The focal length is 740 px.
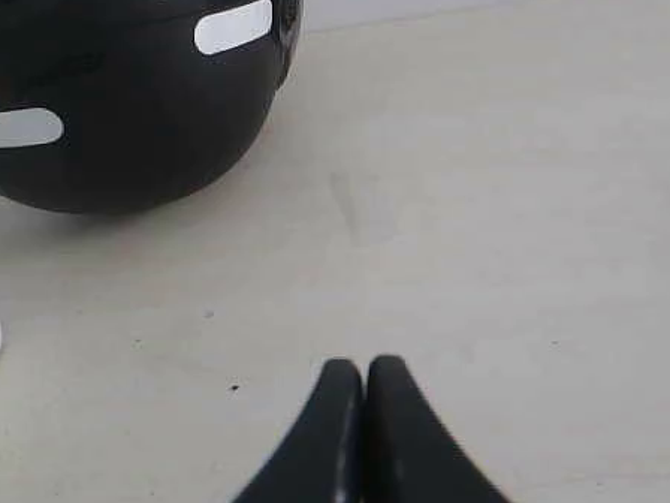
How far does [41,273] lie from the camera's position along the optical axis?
442 mm

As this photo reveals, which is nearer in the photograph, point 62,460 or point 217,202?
point 62,460

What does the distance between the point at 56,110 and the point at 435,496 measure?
0.345m

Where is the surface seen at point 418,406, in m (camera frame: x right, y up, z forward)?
(0.011, -0.021, 0.100)

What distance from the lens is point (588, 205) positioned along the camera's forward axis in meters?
0.402

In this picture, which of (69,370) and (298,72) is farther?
(298,72)

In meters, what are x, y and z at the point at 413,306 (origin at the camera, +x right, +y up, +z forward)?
(0.039, -0.027, 0.367)

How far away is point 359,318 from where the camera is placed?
14.47 inches

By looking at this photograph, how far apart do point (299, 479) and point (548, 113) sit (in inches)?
17.39

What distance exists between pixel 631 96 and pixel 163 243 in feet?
1.036

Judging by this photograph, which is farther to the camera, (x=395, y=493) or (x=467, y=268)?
(x=467, y=268)

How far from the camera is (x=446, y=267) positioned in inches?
15.14

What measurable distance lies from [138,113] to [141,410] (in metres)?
0.151

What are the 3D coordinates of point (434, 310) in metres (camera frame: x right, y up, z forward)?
(0.049, -0.029, 0.363)

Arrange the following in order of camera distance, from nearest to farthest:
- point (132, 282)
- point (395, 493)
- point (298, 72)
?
point (395, 493), point (132, 282), point (298, 72)

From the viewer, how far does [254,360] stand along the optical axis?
359 millimetres

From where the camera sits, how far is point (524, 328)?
343 millimetres

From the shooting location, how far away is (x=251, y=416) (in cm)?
33.3

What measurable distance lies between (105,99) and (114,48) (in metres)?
0.028

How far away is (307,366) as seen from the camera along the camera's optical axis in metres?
0.350

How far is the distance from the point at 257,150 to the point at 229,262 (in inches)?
4.57

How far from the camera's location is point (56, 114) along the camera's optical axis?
0.375 meters

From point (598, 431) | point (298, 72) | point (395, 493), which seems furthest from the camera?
point (298, 72)
